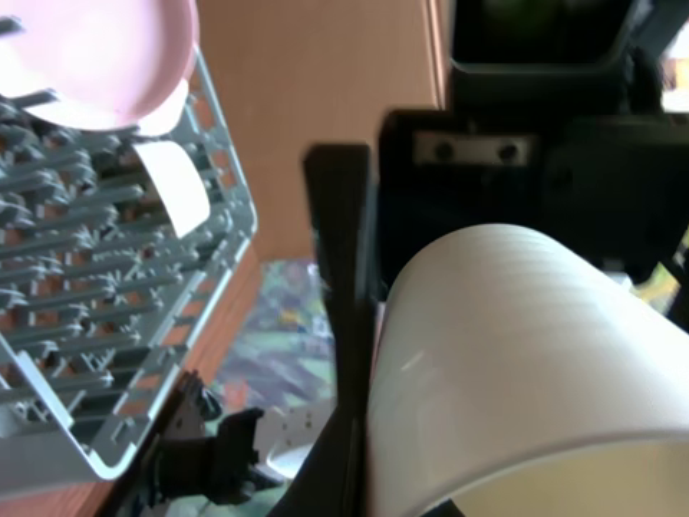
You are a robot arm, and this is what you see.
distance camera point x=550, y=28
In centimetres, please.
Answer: 11.5
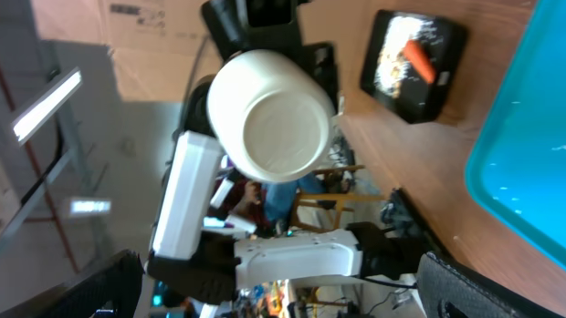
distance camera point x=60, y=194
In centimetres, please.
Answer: 396.6
